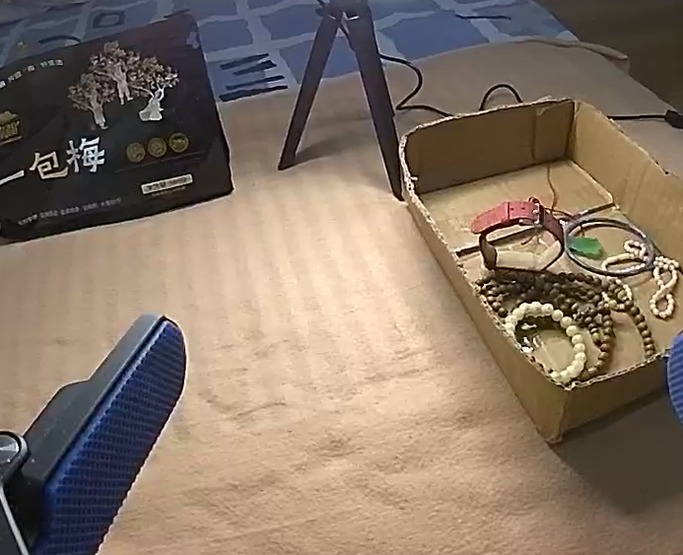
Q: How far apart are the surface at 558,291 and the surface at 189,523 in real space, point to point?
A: 11.1 inches
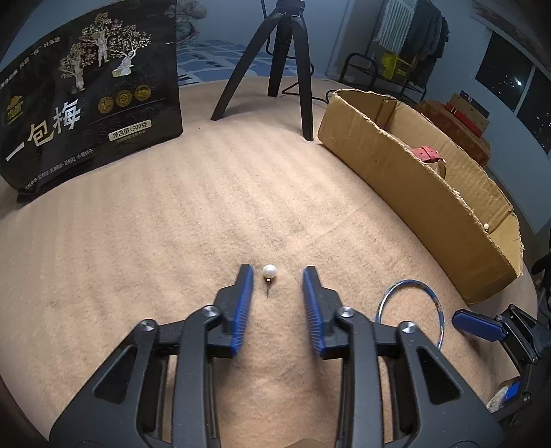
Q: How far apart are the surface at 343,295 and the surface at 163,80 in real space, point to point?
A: 9.4 inches
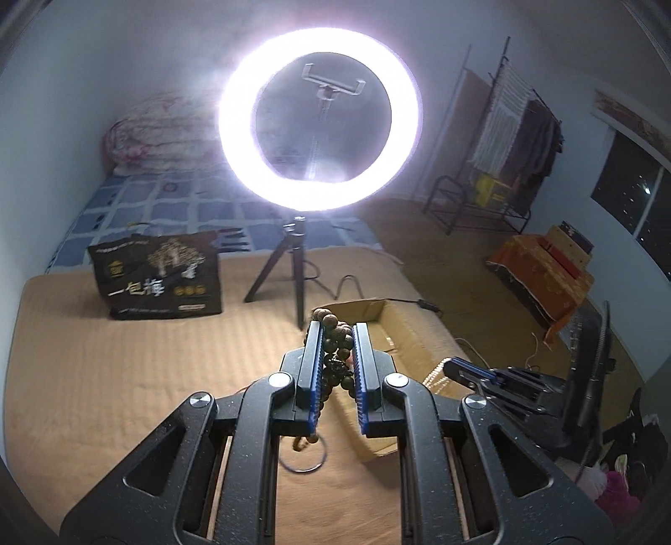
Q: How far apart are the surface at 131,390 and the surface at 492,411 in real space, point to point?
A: 17.1 inches
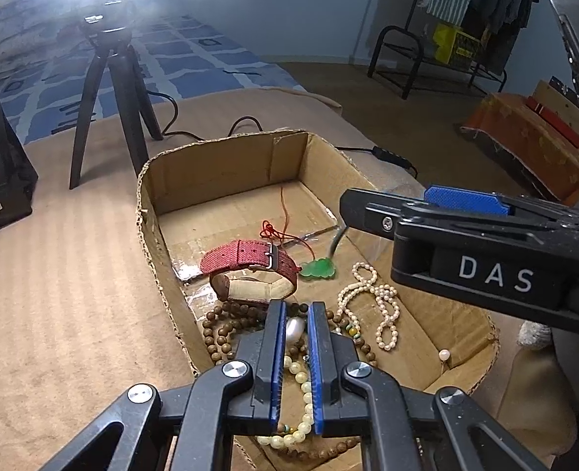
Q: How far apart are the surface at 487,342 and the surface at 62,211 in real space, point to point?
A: 15.4 inches
